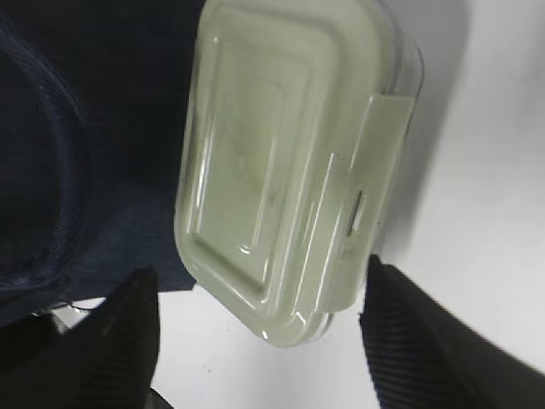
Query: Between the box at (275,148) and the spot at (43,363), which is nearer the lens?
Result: the spot at (43,363)
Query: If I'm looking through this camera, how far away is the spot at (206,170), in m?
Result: 0.214 m
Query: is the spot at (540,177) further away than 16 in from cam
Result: no
